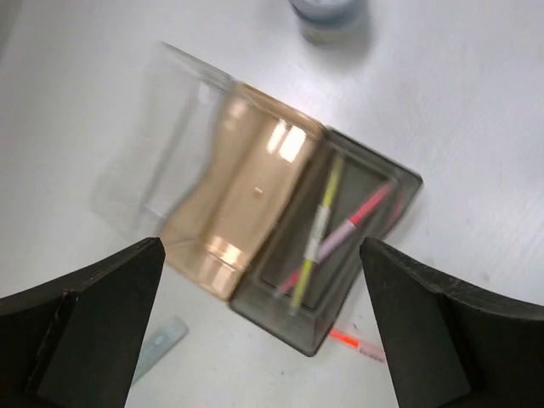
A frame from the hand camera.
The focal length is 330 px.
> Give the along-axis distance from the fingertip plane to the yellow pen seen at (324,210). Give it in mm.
I'd say 107 millimeters.
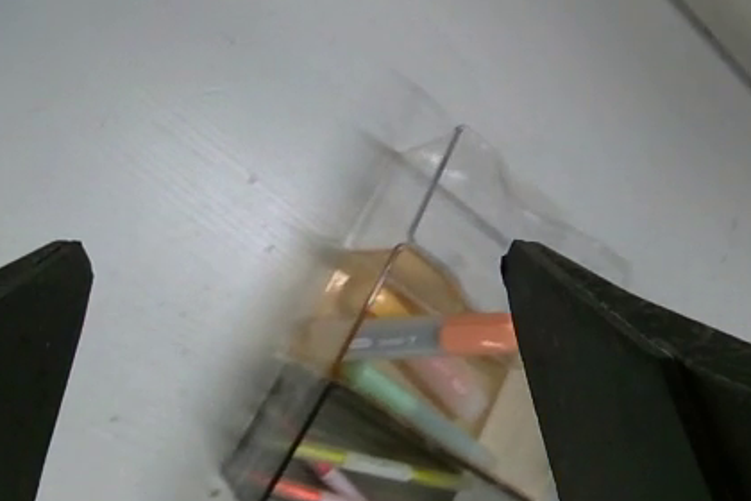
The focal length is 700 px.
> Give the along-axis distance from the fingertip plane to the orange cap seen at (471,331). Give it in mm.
I'd say 98 millimeters.
